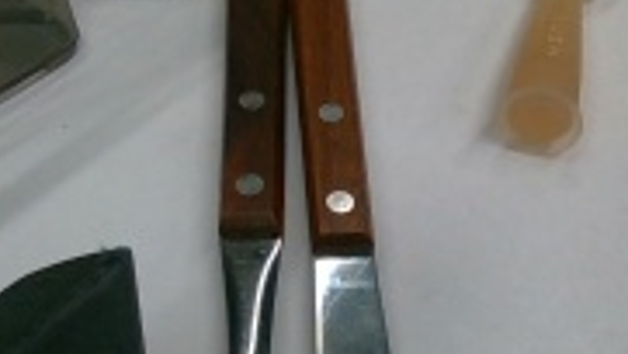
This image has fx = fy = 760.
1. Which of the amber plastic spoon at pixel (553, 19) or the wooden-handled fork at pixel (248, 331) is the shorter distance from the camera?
the wooden-handled fork
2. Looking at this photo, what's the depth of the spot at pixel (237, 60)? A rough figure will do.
19 cm
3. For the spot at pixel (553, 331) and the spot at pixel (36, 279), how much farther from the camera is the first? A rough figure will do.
7 cm
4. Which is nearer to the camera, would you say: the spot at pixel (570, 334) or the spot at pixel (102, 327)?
the spot at pixel (102, 327)
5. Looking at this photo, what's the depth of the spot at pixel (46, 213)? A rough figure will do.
18 cm
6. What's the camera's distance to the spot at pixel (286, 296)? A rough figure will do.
16 cm
